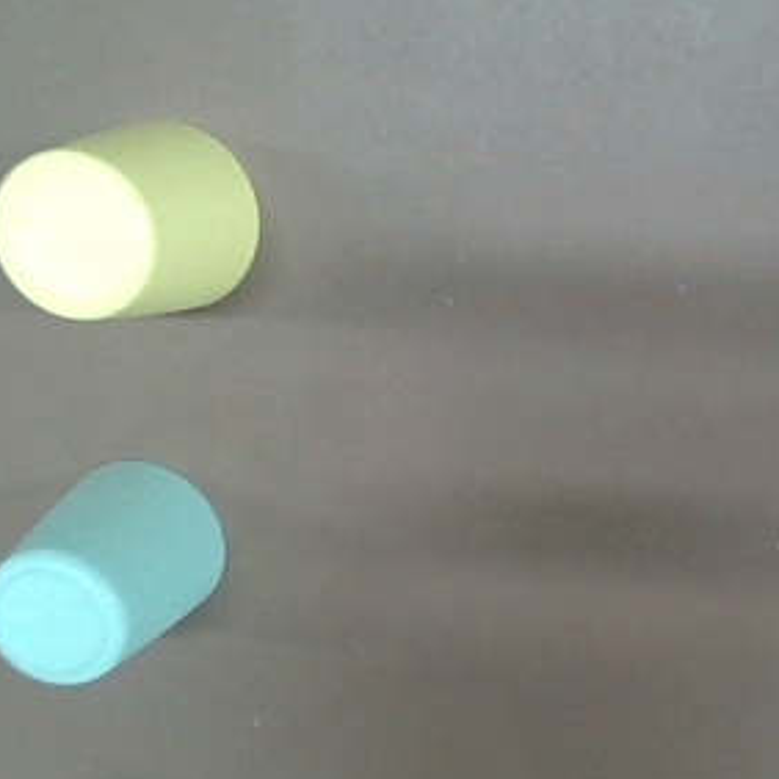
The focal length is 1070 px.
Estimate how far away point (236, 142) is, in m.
0.423
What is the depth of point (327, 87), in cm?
41.4
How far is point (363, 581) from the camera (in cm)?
47.8
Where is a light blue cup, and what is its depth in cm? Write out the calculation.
Pixel: (128, 556)
Edge pixels: (15, 667), (194, 487)
Size in pixels = sqrt((194 - 15)^2 + (667 - 487)^2) = 254 px
Physical size ≈ 10.2 cm
Distance from the camera = focal length * physical size / size in pixels = 1070 * 10.2 / 254 = 43.0 cm
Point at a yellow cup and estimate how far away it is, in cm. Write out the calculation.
Pixel: (133, 219)
Edge pixels: (110, 131), (140, 314)
Size in pixels = sqrt((140 - 110)^2 + (314 - 131)^2) = 185 px
Physical size ≈ 6.5 cm
Distance from the camera = focal length * physical size / size in pixels = 1070 * 6.5 / 185 = 37.6 cm
